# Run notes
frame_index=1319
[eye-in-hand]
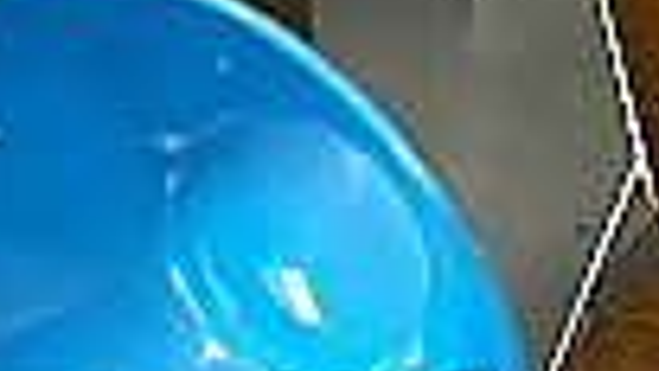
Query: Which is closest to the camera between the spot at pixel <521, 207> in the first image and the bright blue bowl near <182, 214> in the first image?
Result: The bright blue bowl near <182, 214> in the first image.
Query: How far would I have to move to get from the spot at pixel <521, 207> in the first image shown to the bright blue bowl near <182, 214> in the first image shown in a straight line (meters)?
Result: Approximately 0.293 m.
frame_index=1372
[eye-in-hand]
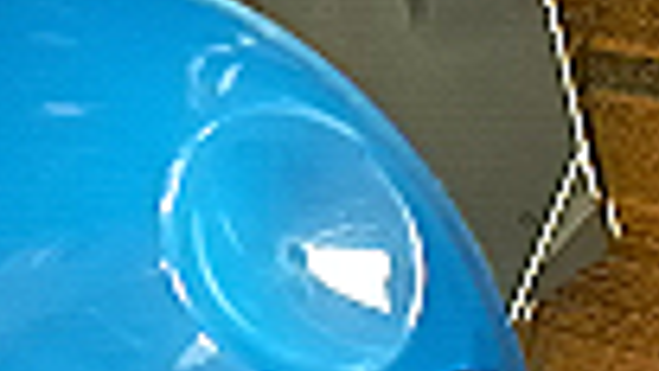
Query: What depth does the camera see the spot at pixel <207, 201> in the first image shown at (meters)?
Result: Approximately 0.182 m.
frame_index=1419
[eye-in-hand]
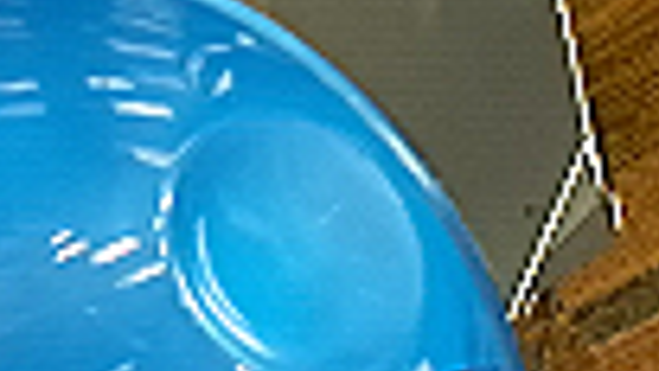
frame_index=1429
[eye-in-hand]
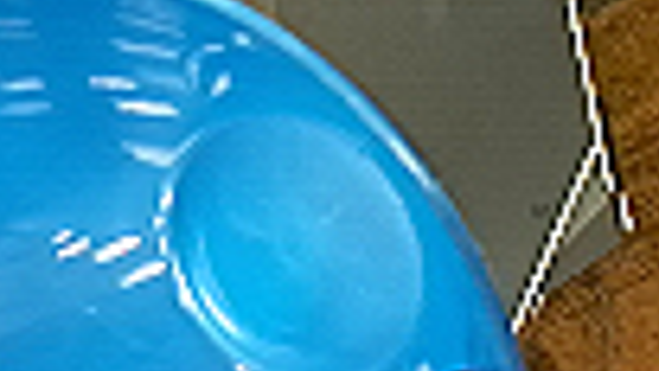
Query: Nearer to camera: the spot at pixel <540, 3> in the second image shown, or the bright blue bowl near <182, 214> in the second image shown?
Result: The bright blue bowl near <182, 214> in the second image shown.
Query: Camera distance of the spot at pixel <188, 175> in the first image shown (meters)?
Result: Approximately 0.182 m.
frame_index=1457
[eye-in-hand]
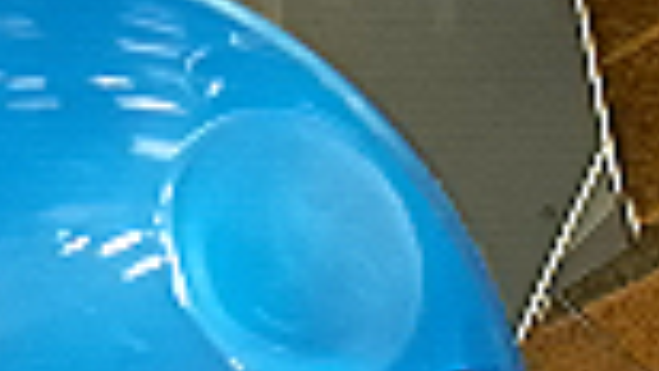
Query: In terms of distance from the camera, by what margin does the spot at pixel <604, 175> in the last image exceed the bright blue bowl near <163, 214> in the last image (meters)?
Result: Approximately 0.203 m.
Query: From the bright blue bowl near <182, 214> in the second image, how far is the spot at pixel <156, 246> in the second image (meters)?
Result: Approximately 0.013 m.
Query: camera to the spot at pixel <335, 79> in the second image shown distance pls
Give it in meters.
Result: Approximately 0.102 m.
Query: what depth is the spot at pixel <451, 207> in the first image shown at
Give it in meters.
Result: Approximately 0.107 m.
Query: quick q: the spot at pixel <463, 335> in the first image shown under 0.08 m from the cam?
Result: No.
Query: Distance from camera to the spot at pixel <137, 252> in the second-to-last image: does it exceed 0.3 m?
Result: No.
